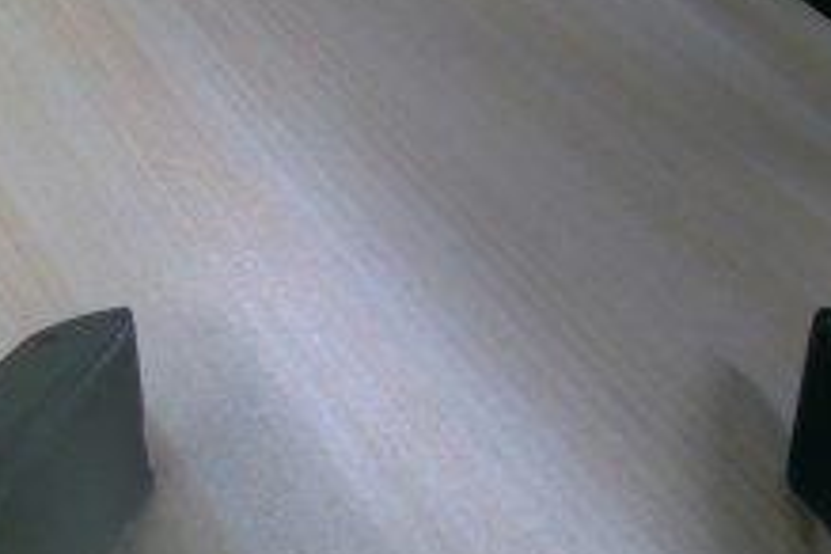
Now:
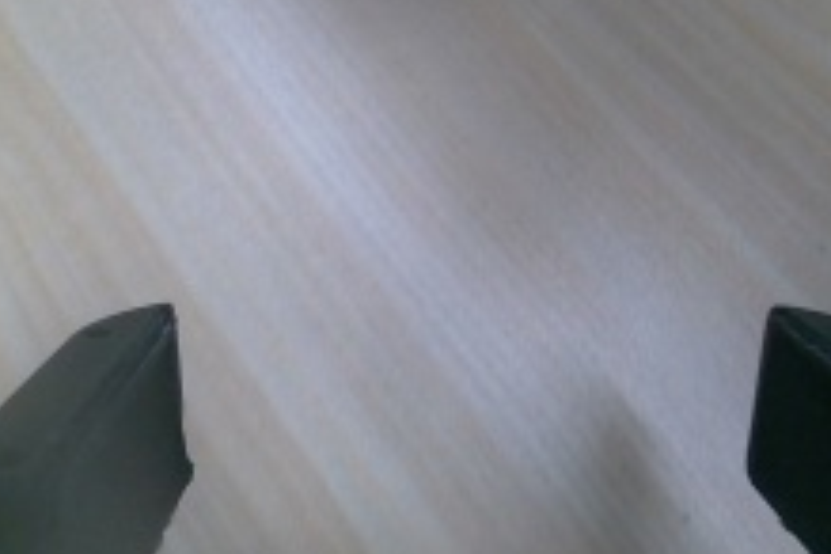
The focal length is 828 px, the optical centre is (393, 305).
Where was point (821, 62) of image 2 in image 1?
out of view
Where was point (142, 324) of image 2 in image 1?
on the gripper
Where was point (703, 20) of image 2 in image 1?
out of view
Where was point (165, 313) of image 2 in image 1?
on the gripper
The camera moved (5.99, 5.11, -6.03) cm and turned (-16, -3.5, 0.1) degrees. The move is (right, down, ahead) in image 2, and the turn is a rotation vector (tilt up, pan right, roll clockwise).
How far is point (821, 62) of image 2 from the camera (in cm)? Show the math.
Same point in image 1: out of view, so can't triangulate
Depth: about 15.0 cm
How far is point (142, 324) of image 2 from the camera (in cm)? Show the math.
Same point in image 1: it moves with the camera, so can't triangulate
Depth: about 9.4 cm
